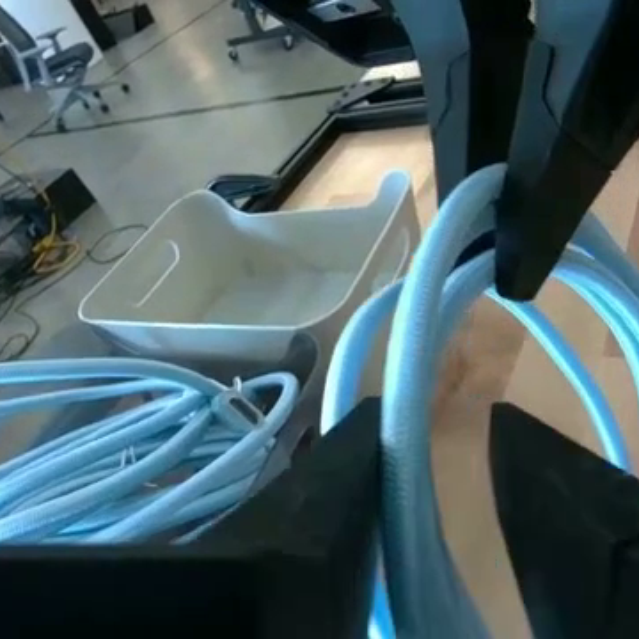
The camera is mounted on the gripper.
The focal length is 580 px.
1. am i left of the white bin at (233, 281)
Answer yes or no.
No
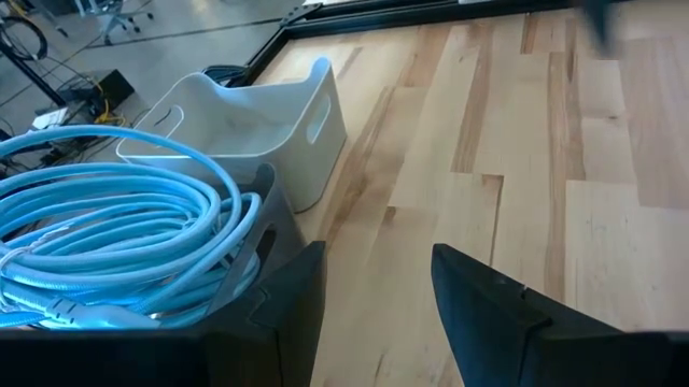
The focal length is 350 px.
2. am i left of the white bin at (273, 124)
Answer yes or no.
No
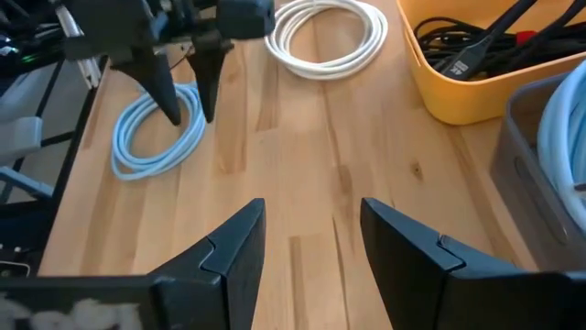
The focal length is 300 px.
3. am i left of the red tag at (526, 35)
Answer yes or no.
Yes
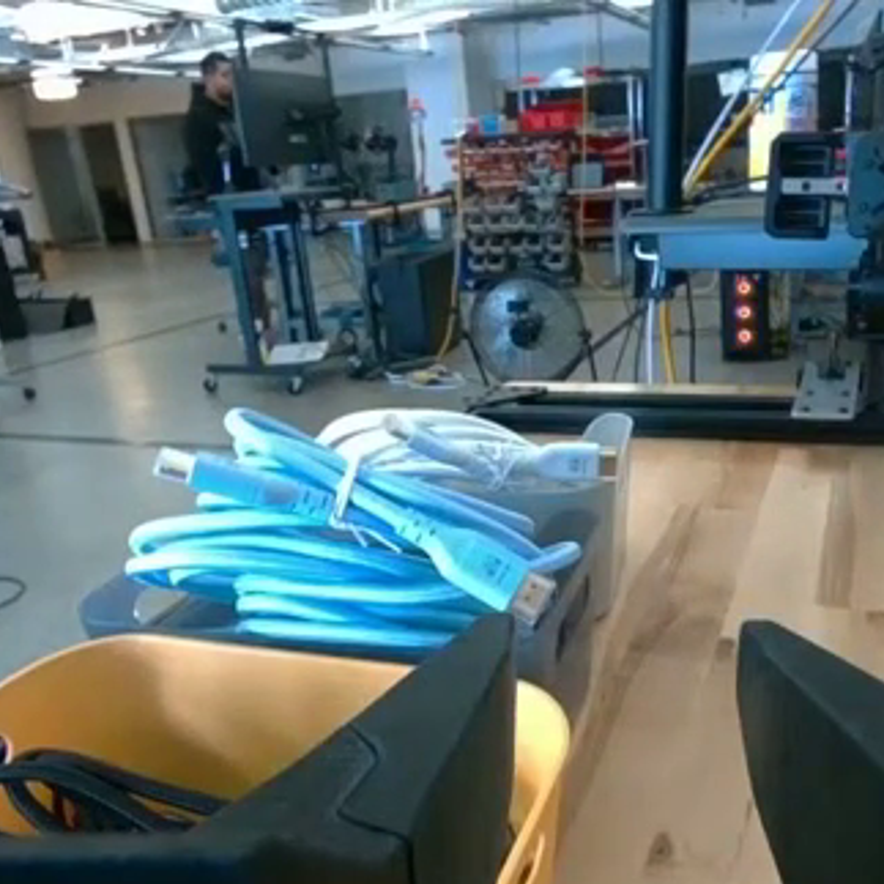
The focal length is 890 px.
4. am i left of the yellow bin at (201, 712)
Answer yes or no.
No
